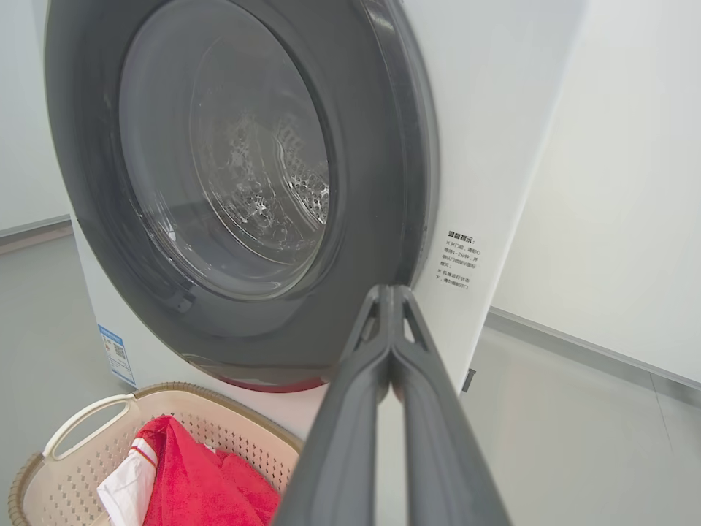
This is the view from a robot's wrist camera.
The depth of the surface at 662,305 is 0.708 m.
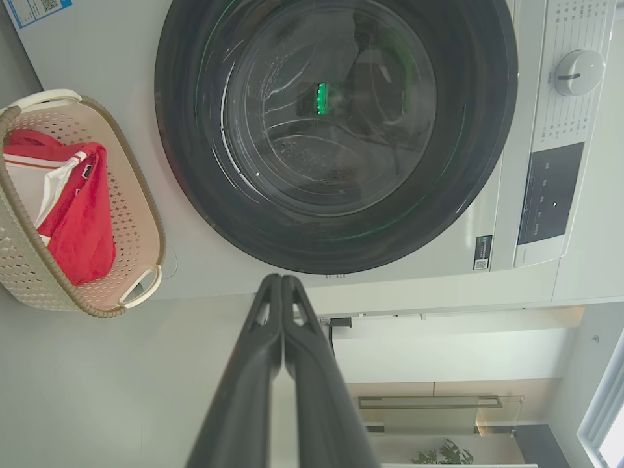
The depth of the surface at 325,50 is 0.469 m.
